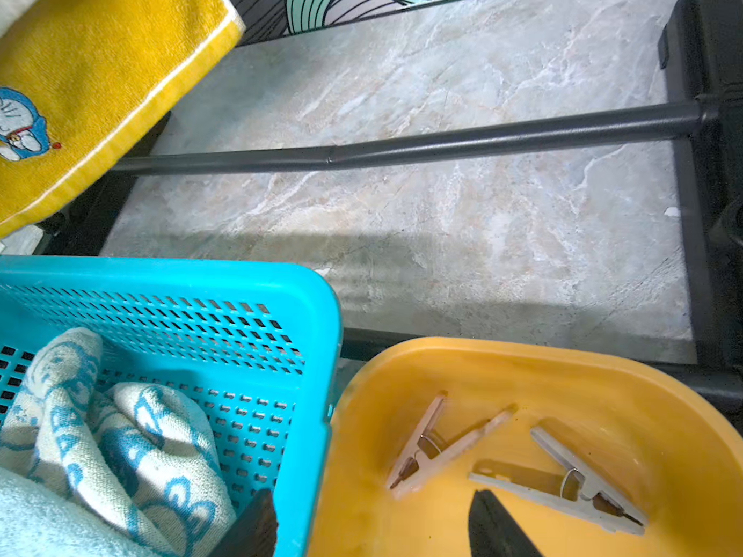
What side-to-side motion aligns the claw with the peach clothespin seen at (417, 466)?
1: 1.1 inches to the right
2: 1.1 inches to the left
1

What's the distance from the claw tips to the bunny towel seen at (119, 448)?
1: 46.2 inches
2: 26.5 inches
3: 8.7 inches
4: 15.2 inches
3

